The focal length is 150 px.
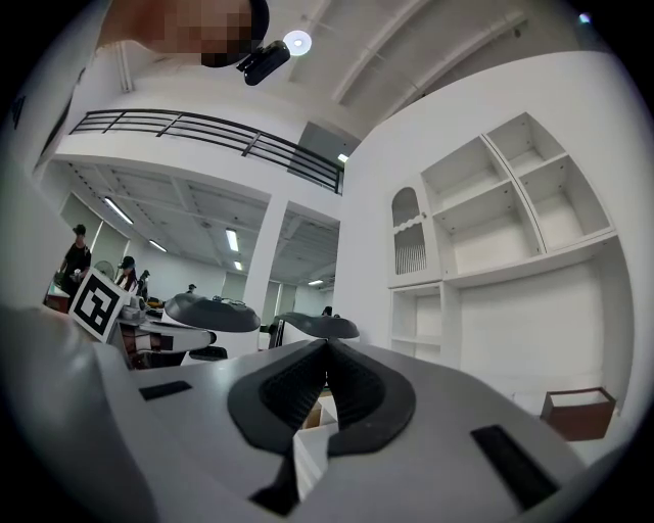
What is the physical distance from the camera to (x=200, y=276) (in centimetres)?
512.2

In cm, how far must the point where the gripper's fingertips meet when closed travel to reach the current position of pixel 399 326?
76.5

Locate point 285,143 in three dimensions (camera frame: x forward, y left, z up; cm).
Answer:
(213.6, 72.0, 196.5)

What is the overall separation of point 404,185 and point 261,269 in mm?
1390

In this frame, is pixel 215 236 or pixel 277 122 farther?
pixel 215 236

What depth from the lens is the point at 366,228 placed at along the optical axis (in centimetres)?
147.7

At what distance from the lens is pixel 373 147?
5.639 feet

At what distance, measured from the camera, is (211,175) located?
135.6cm

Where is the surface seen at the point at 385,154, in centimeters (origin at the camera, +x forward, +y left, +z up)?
(143.5, -61.8, 117.7)

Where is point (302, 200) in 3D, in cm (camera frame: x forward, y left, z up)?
(185.4, 33.0, 77.5)

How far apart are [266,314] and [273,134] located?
6.06 meters

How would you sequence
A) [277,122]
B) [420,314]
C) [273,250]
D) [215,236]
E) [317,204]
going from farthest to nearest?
[215,236] → [277,122] → [317,204] → [273,250] → [420,314]

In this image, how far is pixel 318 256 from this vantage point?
385.8 cm

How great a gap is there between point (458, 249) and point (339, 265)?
124.0cm

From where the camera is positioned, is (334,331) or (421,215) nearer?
(421,215)

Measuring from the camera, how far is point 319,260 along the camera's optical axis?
4130 mm

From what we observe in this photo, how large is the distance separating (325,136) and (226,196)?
9.370 ft

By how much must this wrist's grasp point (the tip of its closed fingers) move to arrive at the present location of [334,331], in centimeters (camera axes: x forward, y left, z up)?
(77.0, -4.0, -36.2)

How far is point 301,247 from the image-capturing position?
3484 mm

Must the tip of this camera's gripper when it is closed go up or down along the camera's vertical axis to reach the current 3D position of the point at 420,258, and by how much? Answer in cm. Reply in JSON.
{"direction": "up", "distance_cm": 6.8}

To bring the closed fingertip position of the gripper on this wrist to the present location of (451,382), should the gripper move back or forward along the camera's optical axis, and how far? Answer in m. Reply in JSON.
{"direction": "back", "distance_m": 0.060}

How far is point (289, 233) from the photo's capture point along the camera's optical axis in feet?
8.71

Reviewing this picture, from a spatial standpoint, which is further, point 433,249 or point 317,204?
point 317,204

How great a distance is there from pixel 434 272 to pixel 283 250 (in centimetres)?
357.1

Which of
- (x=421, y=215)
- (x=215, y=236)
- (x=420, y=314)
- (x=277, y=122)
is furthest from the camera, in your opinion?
(x=215, y=236)

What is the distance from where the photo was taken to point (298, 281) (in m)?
6.07

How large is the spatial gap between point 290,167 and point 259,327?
2256 millimetres
